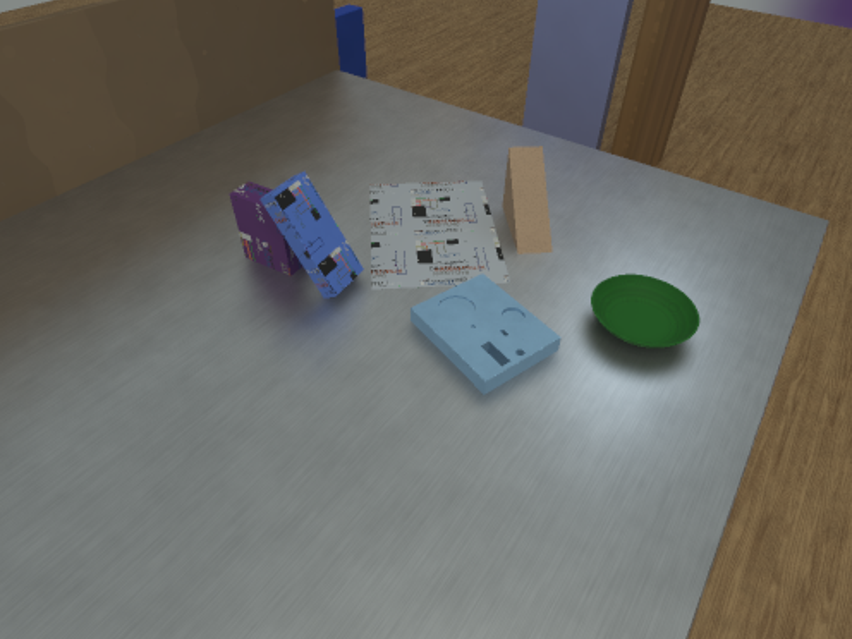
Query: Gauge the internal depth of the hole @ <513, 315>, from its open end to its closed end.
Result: 0.6 centimetres
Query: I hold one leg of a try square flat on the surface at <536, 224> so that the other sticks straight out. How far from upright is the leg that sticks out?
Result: 40°
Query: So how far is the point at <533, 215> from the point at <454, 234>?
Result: 13.3 centimetres
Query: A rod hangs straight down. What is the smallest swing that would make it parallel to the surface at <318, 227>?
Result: 32°
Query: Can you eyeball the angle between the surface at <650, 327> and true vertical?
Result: 90°
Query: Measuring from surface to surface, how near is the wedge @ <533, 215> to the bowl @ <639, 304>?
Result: 12.0 centimetres
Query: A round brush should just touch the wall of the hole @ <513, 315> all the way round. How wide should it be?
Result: 3.2 centimetres
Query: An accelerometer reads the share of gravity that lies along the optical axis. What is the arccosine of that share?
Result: 46°
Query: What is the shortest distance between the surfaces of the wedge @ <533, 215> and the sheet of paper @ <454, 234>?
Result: 2.4 centimetres
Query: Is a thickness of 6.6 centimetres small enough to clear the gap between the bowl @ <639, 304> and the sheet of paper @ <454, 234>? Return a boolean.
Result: True
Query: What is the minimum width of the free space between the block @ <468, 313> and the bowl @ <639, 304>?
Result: 6.1 centimetres
